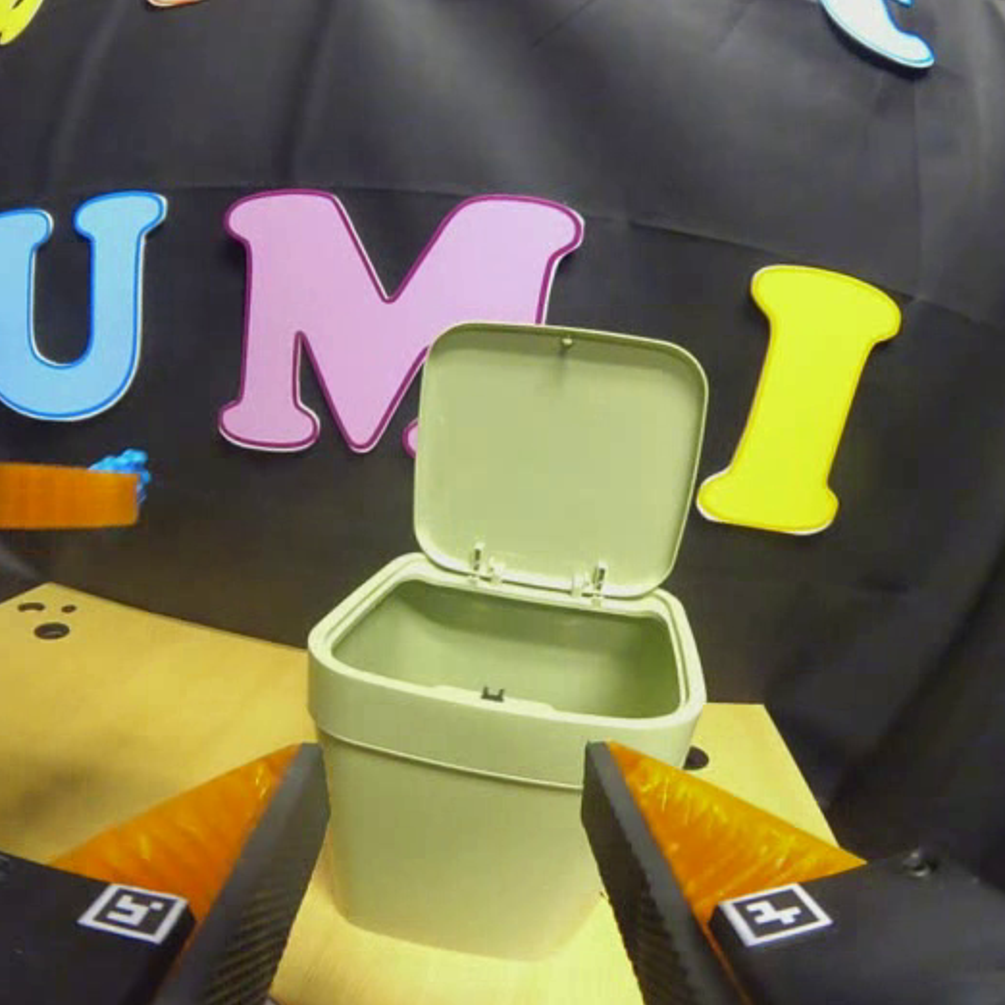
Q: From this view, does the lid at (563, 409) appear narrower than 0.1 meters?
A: No
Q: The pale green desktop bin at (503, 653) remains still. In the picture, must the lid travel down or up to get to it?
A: Down
